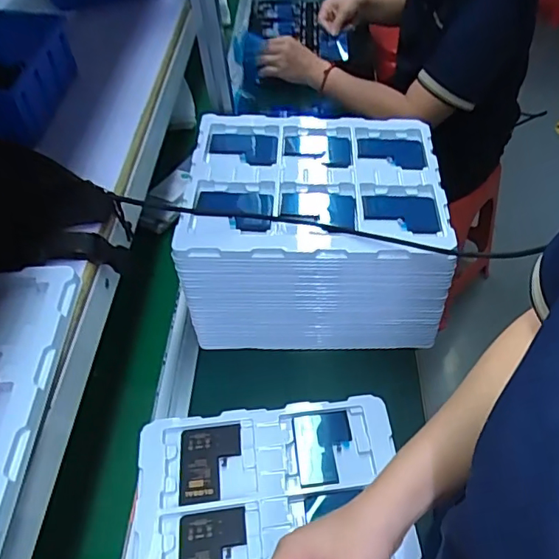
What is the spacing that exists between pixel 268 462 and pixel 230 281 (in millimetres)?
212

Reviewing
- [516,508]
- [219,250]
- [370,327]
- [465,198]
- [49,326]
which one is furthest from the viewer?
[465,198]

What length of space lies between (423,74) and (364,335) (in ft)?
1.91

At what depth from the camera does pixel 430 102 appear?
3.398 ft

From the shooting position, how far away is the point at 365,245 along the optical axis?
585 mm

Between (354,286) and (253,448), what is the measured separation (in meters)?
0.22

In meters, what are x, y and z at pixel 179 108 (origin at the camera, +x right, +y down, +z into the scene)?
(-0.179, -0.313, 1.070)

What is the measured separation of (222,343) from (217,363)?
0.119 feet

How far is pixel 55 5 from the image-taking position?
3.007ft

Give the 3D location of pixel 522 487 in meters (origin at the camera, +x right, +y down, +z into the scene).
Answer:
(0.110, 0.095, 0.214)

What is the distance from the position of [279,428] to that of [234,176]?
1.046ft

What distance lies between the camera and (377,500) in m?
0.34

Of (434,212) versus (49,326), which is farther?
(434,212)

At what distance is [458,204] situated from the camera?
133.3 centimetres

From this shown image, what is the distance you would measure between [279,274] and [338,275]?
68mm

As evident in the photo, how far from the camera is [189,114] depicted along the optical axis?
1.08 metres

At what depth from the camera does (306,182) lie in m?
0.67

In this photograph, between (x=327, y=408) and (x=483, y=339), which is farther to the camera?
(x=483, y=339)

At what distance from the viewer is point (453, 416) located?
0.37 m

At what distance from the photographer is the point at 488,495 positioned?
0.24 meters

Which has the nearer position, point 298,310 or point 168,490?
point 168,490

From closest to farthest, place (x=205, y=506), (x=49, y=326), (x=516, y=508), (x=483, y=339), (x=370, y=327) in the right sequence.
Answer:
(x=516, y=508)
(x=49, y=326)
(x=205, y=506)
(x=370, y=327)
(x=483, y=339)

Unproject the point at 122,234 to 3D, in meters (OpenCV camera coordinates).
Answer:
(-0.160, -0.043, 0.584)
